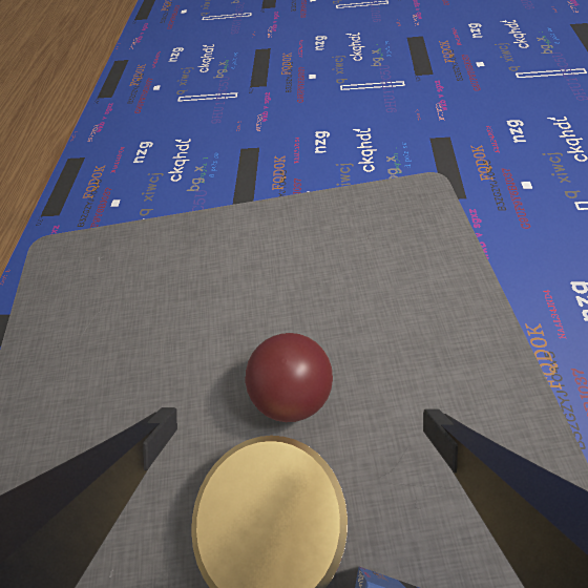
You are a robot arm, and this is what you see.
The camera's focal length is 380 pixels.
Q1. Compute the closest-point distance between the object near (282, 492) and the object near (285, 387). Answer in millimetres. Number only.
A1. 9

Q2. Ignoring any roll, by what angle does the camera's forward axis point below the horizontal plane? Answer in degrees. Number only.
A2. 59

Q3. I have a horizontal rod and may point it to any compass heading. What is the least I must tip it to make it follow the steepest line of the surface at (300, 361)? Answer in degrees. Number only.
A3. 21

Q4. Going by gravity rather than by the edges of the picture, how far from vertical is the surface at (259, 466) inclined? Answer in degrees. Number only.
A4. 90

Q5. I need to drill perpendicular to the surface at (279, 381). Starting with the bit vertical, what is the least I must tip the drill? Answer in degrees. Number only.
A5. 24

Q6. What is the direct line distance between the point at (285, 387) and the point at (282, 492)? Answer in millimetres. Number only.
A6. 56

